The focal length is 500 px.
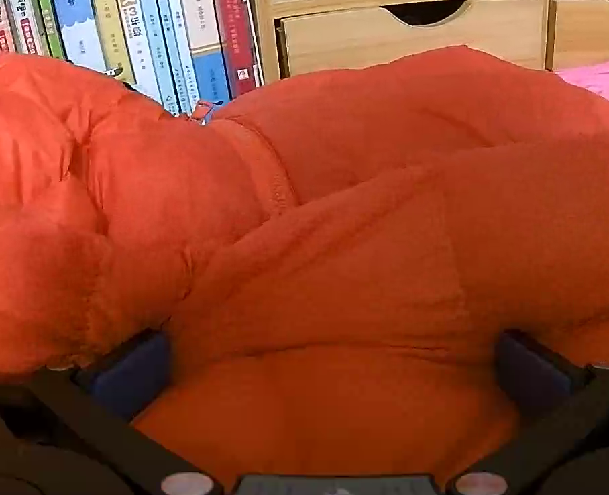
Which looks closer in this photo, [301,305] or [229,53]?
[301,305]

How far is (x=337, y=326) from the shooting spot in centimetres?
12.6

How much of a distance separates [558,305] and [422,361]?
4.0 centimetres

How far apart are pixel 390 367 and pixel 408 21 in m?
0.29

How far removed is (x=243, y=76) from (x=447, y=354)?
0.27 meters

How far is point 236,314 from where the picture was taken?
0.13 metres

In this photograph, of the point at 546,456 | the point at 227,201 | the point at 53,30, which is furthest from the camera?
the point at 53,30

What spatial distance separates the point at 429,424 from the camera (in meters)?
0.11

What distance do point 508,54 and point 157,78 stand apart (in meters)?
0.28

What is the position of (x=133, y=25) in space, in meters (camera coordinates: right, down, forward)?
(-0.125, -0.156, 0.318)

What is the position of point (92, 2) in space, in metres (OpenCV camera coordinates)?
(-0.156, -0.172, 0.305)

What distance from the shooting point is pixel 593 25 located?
36.9 centimetres

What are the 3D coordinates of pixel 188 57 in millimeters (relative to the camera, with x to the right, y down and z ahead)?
(-85, -136, 337)

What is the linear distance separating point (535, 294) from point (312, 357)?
6.1 centimetres

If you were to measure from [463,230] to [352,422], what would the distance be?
0.186 ft

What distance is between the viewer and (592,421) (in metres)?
0.07

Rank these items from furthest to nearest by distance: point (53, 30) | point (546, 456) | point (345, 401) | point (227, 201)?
point (53, 30) > point (227, 201) > point (345, 401) > point (546, 456)

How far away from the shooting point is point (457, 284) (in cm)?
12.4

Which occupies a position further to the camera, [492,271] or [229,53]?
[229,53]

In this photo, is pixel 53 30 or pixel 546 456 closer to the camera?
pixel 546 456

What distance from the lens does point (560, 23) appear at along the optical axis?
36.2 centimetres

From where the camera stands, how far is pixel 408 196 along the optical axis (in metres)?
0.13

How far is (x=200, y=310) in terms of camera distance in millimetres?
130
